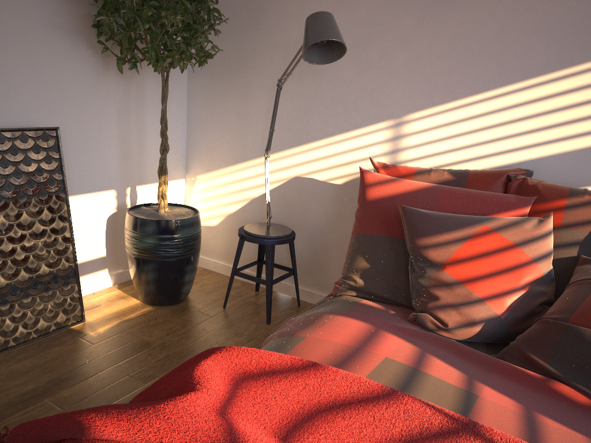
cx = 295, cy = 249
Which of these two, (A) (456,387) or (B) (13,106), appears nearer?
(A) (456,387)

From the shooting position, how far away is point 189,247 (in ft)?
9.57

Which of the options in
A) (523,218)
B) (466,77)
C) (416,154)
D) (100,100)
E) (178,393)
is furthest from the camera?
(100,100)

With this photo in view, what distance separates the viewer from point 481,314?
5.77ft

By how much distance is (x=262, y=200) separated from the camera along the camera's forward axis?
10.8 feet

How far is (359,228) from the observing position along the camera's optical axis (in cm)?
220

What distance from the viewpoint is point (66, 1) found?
2.57m

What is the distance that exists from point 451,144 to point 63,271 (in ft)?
6.83

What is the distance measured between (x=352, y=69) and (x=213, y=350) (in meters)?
1.86

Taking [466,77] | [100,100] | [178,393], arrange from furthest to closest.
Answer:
[100,100] > [466,77] > [178,393]

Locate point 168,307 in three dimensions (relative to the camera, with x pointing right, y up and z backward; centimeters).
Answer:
(-75, -34, -301)

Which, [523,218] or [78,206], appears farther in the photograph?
[78,206]

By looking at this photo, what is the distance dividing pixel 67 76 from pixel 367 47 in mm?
1580

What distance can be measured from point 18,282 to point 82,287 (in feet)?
2.04

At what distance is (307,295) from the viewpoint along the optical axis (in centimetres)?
324

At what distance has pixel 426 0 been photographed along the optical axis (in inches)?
97.9

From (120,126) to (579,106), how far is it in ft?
7.92

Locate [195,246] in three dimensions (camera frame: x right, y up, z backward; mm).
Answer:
(-581, 18, -2965)

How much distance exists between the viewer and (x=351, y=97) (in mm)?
2803

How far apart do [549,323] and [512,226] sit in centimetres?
48

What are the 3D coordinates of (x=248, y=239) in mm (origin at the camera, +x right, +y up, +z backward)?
(-262, 58, -2841)

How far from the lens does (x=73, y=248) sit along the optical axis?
2657mm

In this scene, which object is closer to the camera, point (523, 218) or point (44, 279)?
point (523, 218)
